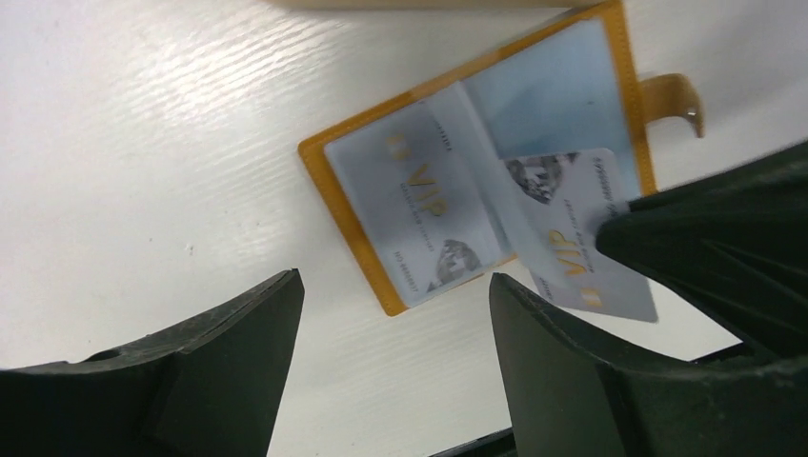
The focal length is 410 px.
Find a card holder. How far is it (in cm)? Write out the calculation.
Location: (548, 97)
Edge pixels: (351, 249), (692, 87)
Size in the image = √((692 − 351)² + (249 − 87)²) = 378 px
Real size ≈ 18.7 cm
Distance from the camera = focal length × real size ÷ size in the image = 410 × 18.7 ÷ 378 = 20.3 cm
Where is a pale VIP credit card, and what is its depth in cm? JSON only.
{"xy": [568, 183], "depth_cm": 15.2}
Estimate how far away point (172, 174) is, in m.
0.192
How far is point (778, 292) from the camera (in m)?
0.118
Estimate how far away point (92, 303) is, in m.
0.211
